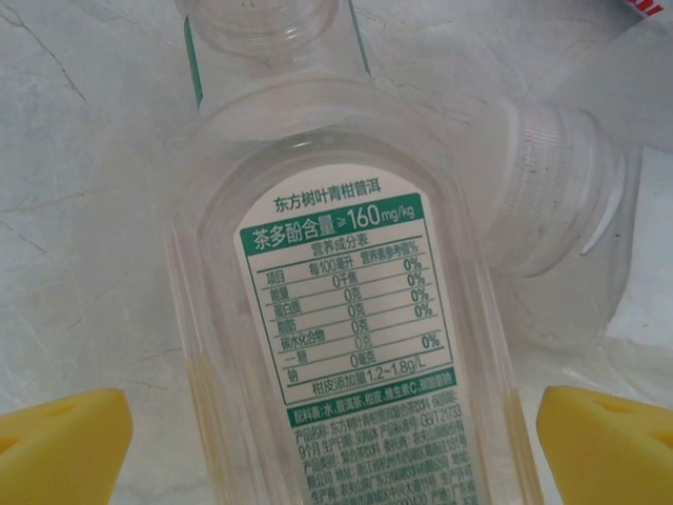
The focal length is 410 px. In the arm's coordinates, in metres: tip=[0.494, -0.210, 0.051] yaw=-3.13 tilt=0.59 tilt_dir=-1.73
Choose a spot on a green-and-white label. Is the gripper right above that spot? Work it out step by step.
Green-and-white label: at (348, 316)
Spot straight below the gripper: (334, 410)
Error right in the image: about -0.002 m
Error up in the image: about 0.022 m
Image right, in the arm's axes = (cos(yaw), sin(yaw)) = (cos(-3.13), sin(-3.13)) = (-1.000, -0.012)
Image up, in the arm's axes = (-sin(yaw), cos(yaw)) = (0.012, -1.000)
Move = error right * image right + error up * image up = -0.002 * (-1.000, -0.012) + 0.022 * (0.012, -1.000) = (0.002, -0.022) m
Target = tip + move = (0.494, -0.210) + (0.002, -0.022) = (0.496, -0.232) m
Length of the move = sqrt(0.002^2 + (-0.022)^2) = 0.022 m
Lined up (within 0.02 m)? 0.022 >= 0.02, so no
